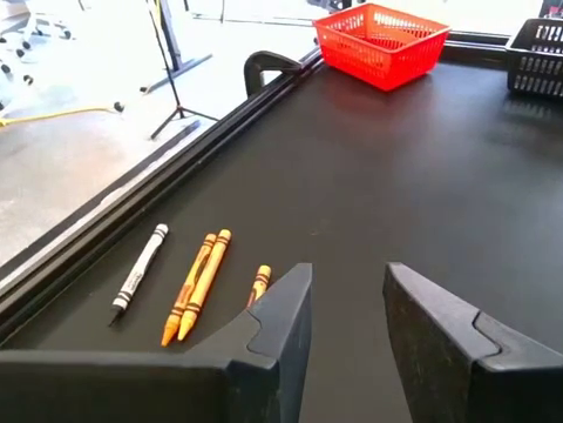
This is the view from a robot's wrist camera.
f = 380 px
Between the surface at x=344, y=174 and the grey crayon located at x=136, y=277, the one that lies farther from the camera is the surface at x=344, y=174.
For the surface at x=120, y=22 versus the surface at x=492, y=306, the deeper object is the surface at x=120, y=22.
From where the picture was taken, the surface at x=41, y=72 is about 3.192 metres away.
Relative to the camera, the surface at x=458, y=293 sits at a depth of 0.242 metres.
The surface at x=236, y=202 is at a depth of 0.337 metres.
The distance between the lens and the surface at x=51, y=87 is 2.939 metres.
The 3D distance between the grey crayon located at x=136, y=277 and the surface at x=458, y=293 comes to 0.220 metres.
